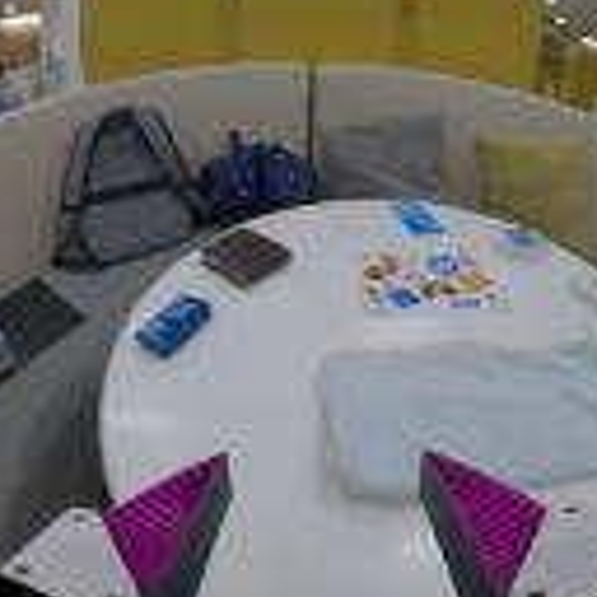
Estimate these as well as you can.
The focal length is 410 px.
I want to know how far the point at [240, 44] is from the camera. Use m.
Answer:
roughly 1.24 m
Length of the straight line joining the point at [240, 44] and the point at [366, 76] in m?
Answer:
roughly 0.47 m
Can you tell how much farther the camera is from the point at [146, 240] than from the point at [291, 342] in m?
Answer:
roughly 0.60 m
